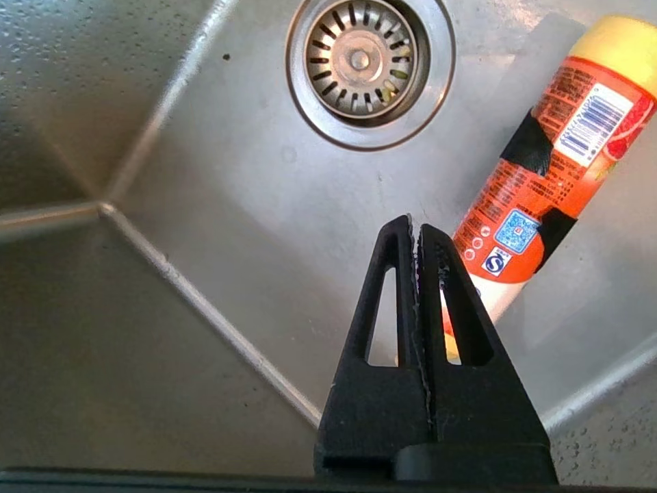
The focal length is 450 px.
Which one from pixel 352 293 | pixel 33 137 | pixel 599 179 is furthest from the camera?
pixel 352 293

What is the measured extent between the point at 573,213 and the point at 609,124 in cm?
4.7

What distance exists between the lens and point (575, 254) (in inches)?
10.62

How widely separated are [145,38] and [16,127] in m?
0.090

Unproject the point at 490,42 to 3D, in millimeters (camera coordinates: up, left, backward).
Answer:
(123, -98, -260)

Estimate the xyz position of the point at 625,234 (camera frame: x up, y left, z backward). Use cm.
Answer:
(0.7, -18.3, -25.6)

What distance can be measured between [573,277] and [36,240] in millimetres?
365

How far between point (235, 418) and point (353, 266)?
13.9 centimetres

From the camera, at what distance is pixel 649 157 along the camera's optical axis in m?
0.244

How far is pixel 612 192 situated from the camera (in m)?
0.255

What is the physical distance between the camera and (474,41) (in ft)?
0.861

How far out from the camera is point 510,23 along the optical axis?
10.00 inches

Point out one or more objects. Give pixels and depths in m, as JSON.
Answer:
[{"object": "yellow cap", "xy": [631, 57], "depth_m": 0.196}, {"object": "round drain", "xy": [370, 65], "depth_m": 0.285}]

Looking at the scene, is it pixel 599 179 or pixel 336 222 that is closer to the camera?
pixel 599 179

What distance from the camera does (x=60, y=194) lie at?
33.1cm

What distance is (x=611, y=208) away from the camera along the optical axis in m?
0.257

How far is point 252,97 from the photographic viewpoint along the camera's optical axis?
1.052ft

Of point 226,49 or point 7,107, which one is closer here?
point 7,107
